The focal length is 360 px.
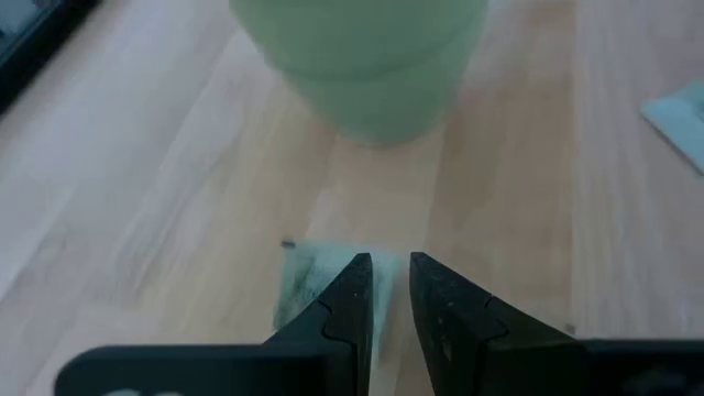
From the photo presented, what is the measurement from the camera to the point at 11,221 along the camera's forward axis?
19.3 centimetres

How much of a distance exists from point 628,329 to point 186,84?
0.238 m

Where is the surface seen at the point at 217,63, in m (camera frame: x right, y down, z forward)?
(-0.084, -0.085, 0.216)

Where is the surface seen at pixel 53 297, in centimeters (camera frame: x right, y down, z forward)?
(-13.7, 4.3, 16.0)

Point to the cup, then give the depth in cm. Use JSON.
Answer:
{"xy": [369, 66], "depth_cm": 10.3}

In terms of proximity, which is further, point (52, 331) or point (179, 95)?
point (179, 95)

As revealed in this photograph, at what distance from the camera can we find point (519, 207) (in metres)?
0.126

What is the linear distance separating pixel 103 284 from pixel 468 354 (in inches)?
6.34

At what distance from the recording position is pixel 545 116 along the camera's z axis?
5.55 inches

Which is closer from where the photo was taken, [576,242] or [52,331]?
[576,242]

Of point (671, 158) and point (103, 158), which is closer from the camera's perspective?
point (671, 158)

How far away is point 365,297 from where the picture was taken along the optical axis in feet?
0.253

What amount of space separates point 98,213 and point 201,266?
0.249ft

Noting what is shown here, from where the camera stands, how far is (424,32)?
9.7 cm

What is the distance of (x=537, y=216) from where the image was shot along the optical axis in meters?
0.123

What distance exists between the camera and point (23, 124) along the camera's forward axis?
23.8 cm

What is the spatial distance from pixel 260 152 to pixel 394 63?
0.294ft

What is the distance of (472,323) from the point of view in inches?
2.51
